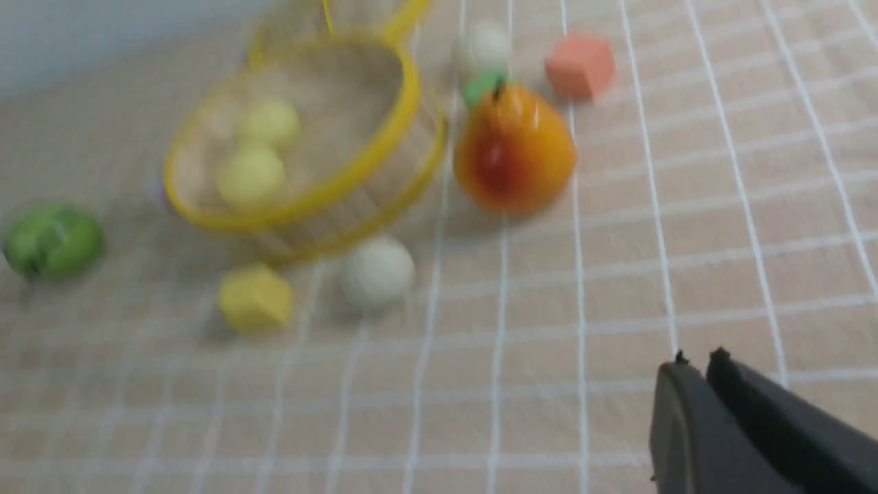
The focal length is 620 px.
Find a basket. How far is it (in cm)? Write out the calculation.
Position in the image: (364, 158)
Edges: (196, 225), (418, 80)
Size in the image = √((418 - 196)² + (225 - 80)²) = 265 px
Real size ≈ 20.3 cm
Depth = focal length × real size / size in the image = 620 × 20.3 / 265 = 47.5 cm
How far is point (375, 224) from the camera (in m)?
0.487
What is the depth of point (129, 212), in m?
0.672
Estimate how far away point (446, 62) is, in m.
0.599
